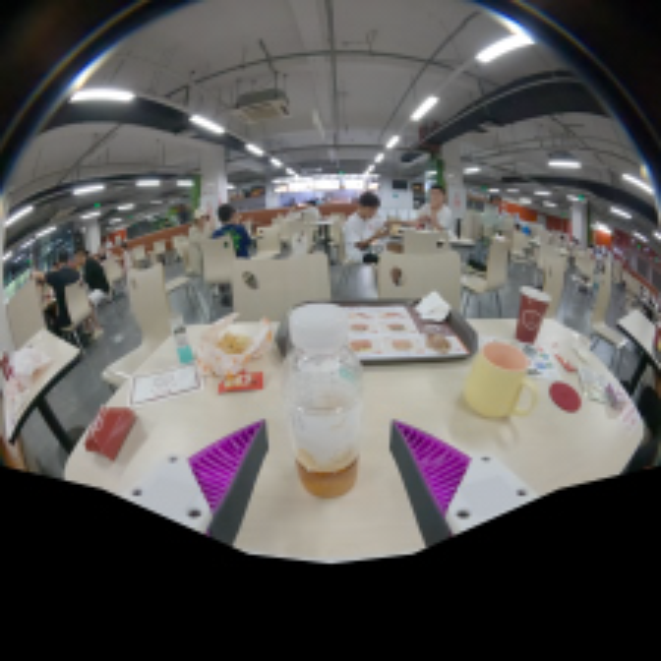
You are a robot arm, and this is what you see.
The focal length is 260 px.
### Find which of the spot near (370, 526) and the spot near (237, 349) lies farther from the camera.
the spot near (237, 349)

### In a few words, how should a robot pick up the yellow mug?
Grip gently and keep it upright.

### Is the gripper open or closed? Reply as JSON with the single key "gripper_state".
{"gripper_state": "open"}

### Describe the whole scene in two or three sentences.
A pale table in a large indoor dining area holds several items, including drink containers, a tray and some food wrapping. Behind it are rows of light-coloured chairs and a few seated people. Long bright lights hang from the ceiling.

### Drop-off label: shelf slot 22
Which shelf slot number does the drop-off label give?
The label gives shelf slot 22.

